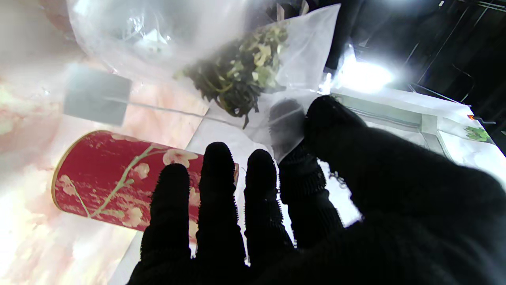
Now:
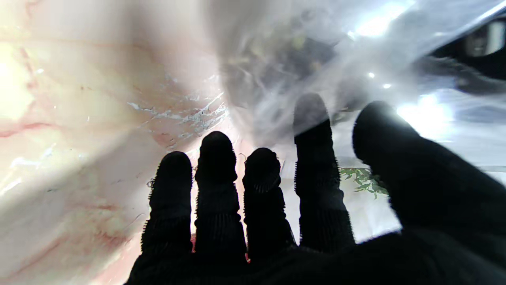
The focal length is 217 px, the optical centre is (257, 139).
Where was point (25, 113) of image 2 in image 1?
out of view
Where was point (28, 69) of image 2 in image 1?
out of view
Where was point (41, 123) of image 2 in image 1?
out of view
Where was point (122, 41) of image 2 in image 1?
out of view
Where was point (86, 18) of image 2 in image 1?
out of view
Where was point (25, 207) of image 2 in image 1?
out of view
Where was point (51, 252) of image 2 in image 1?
out of view
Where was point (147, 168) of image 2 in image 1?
[47, 52]
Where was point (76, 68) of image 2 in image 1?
out of view
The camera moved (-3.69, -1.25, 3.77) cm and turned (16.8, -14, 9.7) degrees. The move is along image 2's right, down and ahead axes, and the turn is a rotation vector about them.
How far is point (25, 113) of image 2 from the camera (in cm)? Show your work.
Match in image 1: out of view, so can't triangulate
Depth by eye ~ 11.3 cm
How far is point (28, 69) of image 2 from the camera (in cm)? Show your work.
Match in image 1: out of view, so can't triangulate
Depth by eye ~ 11.3 cm
